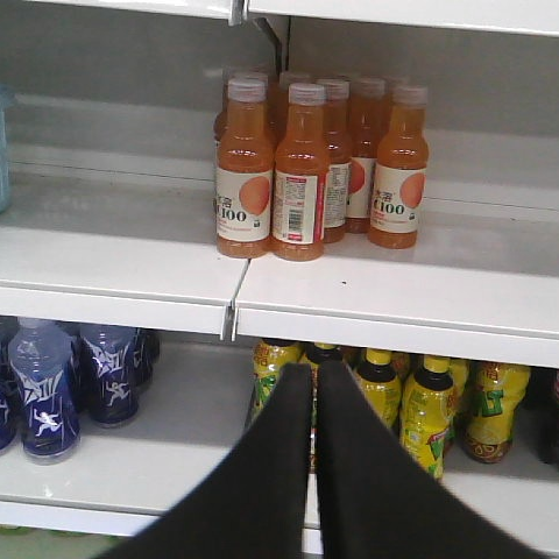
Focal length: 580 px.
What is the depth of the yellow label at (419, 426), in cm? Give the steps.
Physical size ≈ 5.7 cm
Edge pixels: (401, 423), (448, 431)
Size in the image = √((448 − 401)² + (431 − 423)²) = 48 px
Depth = focal length × physical size / size in the image = 580 × 5.7 / 48 = 68.9 cm
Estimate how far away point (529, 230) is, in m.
0.836
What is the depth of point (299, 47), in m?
0.807
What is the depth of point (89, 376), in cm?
80.1
